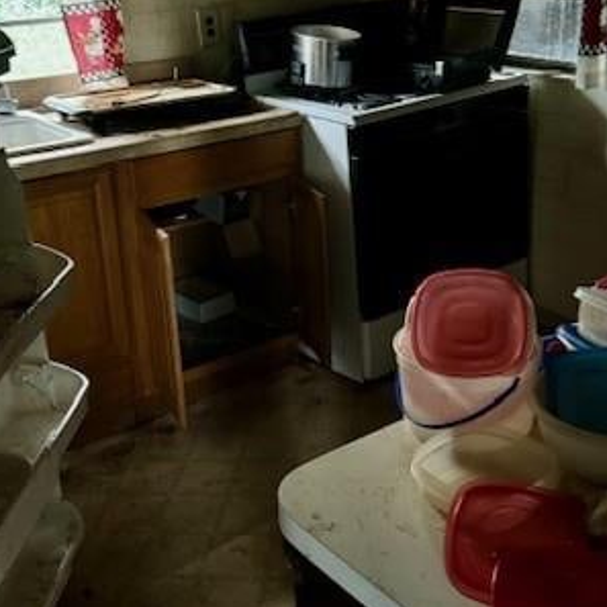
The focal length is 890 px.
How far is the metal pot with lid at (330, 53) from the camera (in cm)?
294.5
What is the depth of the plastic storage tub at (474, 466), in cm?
103.9
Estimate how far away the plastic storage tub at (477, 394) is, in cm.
109.2
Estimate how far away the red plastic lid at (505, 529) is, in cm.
95.0
